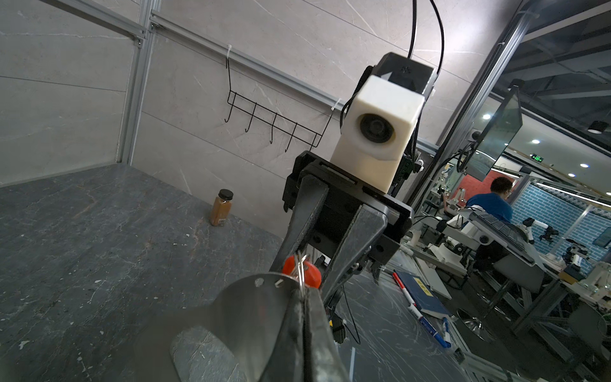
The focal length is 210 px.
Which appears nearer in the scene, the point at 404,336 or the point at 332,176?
the point at 332,176

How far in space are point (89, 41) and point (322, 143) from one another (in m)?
0.693

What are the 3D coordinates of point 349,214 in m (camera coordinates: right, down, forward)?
(0.033, 0.023, 0.162)

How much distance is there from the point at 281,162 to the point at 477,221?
0.599m

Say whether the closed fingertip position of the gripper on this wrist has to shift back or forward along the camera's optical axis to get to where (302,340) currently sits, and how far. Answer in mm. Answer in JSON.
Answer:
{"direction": "back", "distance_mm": 25}

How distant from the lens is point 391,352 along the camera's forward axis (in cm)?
53.5

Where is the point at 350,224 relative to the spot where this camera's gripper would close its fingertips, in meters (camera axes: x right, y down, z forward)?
(0.031, -0.024, 0.047)

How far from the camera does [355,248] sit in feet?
0.439

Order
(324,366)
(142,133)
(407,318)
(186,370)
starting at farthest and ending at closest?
(142,133) → (407,318) → (186,370) → (324,366)

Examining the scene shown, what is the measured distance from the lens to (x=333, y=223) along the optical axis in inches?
6.96

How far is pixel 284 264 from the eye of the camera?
0.123m

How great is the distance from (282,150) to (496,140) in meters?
0.632

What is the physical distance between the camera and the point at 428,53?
644 millimetres

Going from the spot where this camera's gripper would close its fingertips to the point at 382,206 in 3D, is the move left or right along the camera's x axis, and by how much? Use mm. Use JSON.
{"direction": "right", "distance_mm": 56}

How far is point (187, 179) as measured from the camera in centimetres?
82.5

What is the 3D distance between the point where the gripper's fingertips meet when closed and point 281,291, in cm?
1.1

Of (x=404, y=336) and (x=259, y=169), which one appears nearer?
(x=404, y=336)

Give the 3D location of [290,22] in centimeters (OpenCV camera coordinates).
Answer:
(-4.5, -45.8, 66.0)

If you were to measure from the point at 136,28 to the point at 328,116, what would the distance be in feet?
2.093

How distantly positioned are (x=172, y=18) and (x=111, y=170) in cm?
49.9

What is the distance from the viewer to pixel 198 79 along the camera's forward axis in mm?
727

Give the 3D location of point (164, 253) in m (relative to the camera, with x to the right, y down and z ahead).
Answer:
(-0.338, 0.163, 0.511)

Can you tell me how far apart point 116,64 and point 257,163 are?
0.506 m

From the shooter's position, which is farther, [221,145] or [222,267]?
[221,145]

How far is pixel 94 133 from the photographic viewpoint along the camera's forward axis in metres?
0.672

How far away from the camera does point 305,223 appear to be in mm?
142

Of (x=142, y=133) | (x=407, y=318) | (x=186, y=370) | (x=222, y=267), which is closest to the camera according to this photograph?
(x=186, y=370)
